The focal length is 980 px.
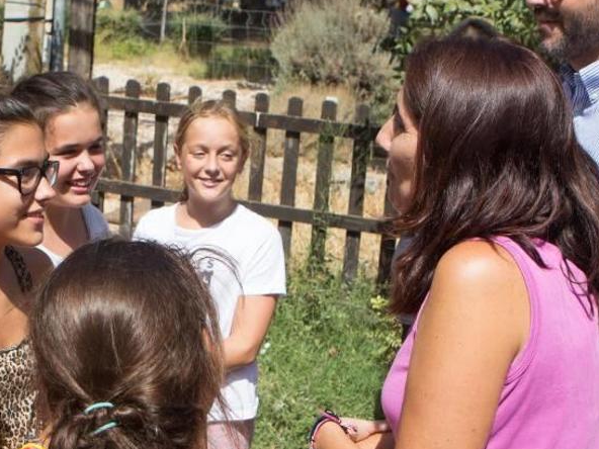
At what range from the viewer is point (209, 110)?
343 cm

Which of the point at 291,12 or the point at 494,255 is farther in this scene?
the point at 291,12

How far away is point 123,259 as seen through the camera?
167 centimetres

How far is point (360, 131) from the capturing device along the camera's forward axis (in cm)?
630

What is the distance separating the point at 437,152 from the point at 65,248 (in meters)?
1.53

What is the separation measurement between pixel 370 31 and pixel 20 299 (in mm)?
13891

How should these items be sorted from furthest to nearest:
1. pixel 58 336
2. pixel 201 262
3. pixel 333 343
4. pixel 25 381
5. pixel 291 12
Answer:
pixel 291 12
pixel 333 343
pixel 201 262
pixel 25 381
pixel 58 336

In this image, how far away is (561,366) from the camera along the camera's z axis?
1.61 meters

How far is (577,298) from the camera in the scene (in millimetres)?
1687

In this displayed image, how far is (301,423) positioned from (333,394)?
1.03 ft

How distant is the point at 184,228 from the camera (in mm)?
3278

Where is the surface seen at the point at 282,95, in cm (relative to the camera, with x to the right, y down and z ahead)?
(-25, -197, 1504)

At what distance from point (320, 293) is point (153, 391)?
443 cm

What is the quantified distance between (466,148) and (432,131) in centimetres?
7

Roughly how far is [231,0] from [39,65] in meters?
32.7

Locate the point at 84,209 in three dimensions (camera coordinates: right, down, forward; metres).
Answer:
(-0.67, -0.05, 3.08)

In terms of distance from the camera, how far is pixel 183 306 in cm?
164

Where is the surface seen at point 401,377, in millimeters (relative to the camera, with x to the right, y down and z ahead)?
(182, 274, 1754)

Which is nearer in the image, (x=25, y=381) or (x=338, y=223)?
(x=25, y=381)

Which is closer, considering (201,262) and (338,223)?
(201,262)

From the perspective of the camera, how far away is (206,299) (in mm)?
1728

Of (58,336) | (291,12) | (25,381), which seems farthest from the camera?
(291,12)

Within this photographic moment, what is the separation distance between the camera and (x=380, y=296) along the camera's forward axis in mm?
5942
